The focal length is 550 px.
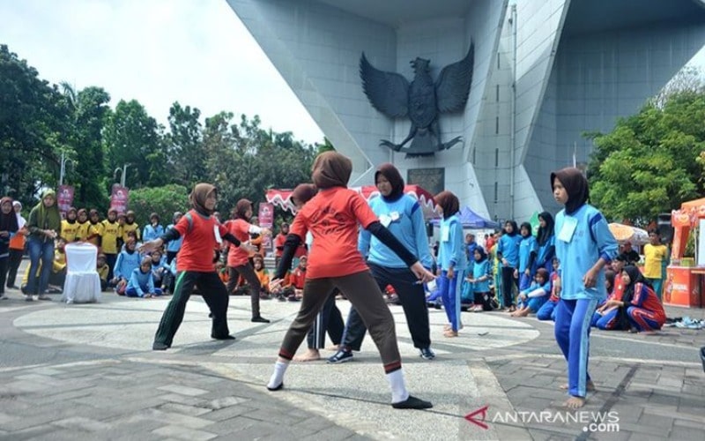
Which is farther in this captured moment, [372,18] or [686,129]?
[372,18]

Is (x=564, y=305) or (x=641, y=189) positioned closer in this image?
(x=564, y=305)

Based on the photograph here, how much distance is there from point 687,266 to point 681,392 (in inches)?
437

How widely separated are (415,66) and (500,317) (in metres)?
24.6

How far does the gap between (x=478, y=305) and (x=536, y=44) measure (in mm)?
21472

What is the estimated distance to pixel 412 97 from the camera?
32469 millimetres

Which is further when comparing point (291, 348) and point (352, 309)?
point (352, 309)

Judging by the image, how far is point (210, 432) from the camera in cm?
306

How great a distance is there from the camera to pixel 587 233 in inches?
162

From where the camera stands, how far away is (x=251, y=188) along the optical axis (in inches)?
1748

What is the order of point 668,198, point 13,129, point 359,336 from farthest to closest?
1. point 13,129
2. point 668,198
3. point 359,336

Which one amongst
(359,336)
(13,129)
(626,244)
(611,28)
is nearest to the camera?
(359,336)

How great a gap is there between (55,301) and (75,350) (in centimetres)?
557

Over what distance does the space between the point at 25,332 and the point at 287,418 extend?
4.57 meters

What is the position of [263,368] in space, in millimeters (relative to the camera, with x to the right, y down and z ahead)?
(-770, 1271, 4773)

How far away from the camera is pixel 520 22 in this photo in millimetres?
31406

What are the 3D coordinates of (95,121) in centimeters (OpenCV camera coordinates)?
(-1854, -715, 4000)

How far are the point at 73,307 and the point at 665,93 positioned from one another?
118 ft

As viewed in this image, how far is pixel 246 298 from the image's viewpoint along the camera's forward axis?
12.4 metres

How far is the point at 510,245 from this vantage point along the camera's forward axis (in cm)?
1228

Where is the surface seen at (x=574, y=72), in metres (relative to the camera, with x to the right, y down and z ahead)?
(13.16, -8.76, 32.91)

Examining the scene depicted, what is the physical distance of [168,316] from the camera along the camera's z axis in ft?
19.0

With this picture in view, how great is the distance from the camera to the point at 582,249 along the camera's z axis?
13.5 ft
